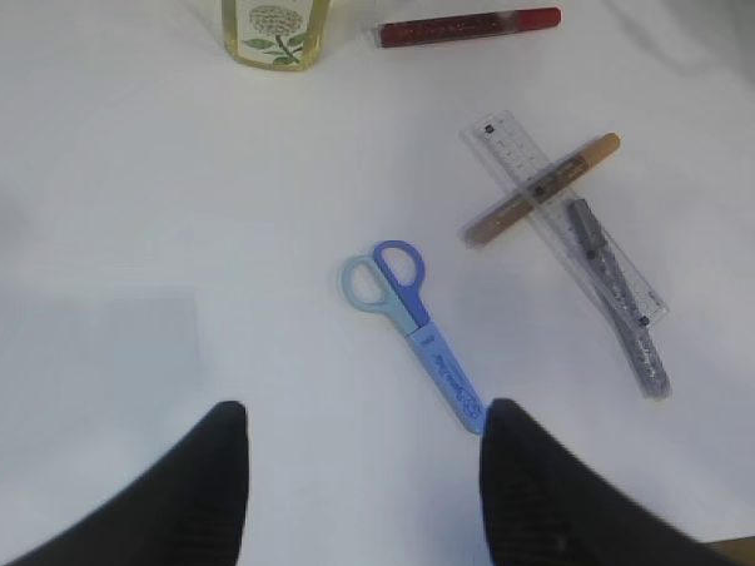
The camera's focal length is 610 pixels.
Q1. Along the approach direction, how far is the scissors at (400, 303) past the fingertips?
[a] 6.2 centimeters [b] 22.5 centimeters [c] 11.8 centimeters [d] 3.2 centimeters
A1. [b] 22.5 centimeters

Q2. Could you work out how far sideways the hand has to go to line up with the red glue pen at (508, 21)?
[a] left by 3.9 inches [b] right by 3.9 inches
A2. [b] right by 3.9 inches

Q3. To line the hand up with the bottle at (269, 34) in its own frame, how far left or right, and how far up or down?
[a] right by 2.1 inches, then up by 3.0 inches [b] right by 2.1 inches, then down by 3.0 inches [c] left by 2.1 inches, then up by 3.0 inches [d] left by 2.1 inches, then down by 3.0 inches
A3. [c] left by 2.1 inches, then up by 3.0 inches

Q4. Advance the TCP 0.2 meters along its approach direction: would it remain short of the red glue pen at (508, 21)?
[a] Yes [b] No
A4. [a] Yes

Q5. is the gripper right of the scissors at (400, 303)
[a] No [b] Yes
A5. [a] No

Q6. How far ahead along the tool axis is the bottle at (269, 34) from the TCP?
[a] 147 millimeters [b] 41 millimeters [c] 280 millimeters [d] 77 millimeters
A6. [c] 280 millimeters

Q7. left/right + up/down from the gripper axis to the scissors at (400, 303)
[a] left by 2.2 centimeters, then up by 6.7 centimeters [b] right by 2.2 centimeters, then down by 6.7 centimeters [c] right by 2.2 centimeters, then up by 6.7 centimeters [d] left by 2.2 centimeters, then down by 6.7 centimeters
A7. [b] right by 2.2 centimeters, then down by 6.7 centimeters

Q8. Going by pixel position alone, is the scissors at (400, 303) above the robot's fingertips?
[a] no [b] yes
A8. [b] yes

